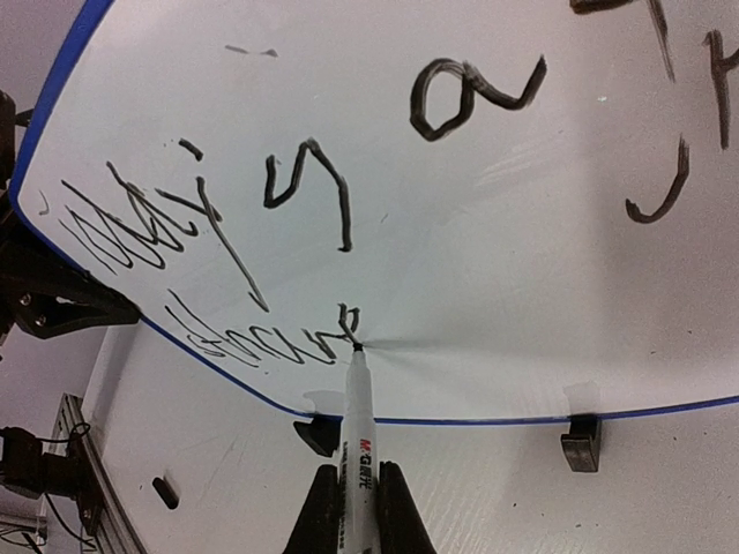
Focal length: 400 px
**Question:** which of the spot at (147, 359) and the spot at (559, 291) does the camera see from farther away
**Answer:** spot at (147, 359)

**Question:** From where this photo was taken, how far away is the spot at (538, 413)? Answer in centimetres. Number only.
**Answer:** 16.3

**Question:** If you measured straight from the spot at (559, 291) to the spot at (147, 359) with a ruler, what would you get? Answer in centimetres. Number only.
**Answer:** 49.9

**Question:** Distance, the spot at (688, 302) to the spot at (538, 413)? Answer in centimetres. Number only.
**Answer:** 9.7

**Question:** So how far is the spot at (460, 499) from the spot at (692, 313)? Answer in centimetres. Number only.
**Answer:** 15.2

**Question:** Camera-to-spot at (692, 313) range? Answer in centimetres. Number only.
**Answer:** 8.5

